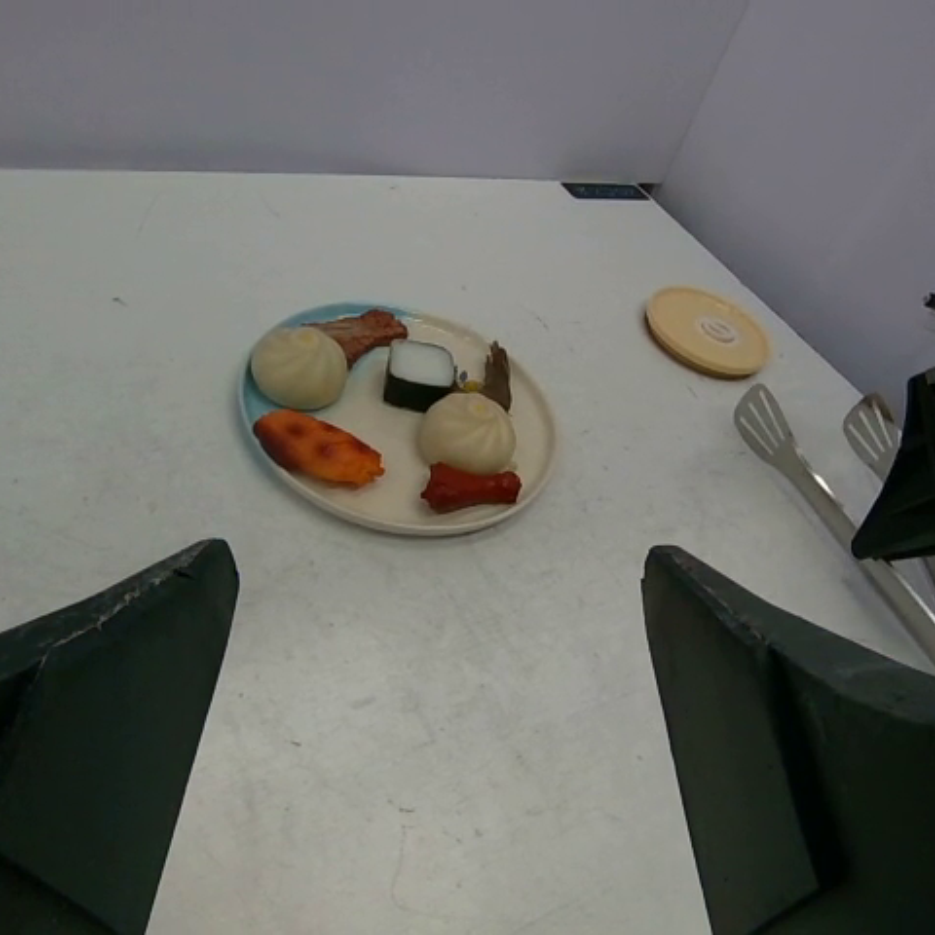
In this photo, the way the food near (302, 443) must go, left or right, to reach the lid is right.
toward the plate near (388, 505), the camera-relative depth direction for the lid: closer
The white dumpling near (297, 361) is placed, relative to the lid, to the left in this shot.
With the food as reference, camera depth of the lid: farther.
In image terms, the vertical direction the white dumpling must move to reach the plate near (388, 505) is down.
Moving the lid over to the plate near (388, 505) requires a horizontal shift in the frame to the left.
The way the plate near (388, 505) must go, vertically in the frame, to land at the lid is up.
